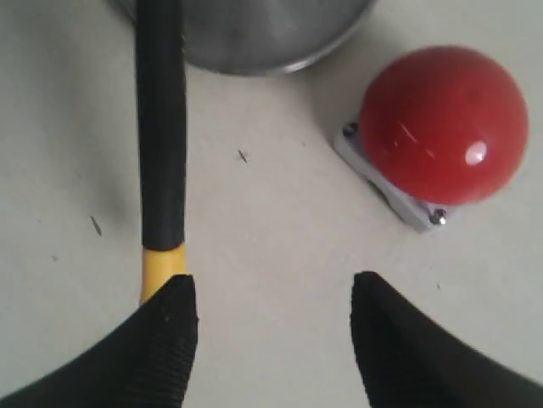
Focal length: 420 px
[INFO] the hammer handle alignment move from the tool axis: 0.05 metres left and 0.03 metres up
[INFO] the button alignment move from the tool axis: 0.09 metres right and 0.03 metres up
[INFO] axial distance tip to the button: 0.11 metres
